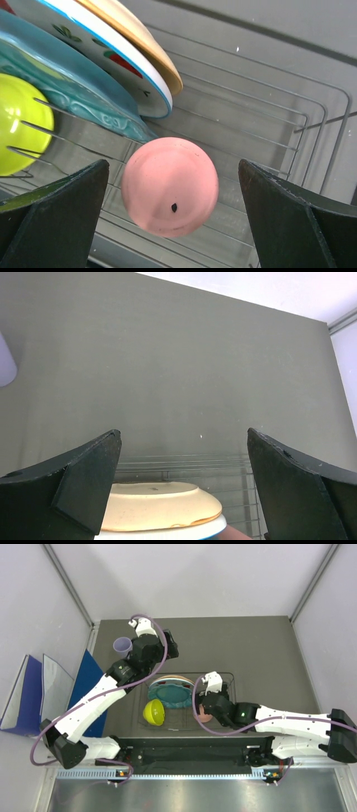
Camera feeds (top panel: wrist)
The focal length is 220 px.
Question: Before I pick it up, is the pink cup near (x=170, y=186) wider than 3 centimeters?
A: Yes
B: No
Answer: A

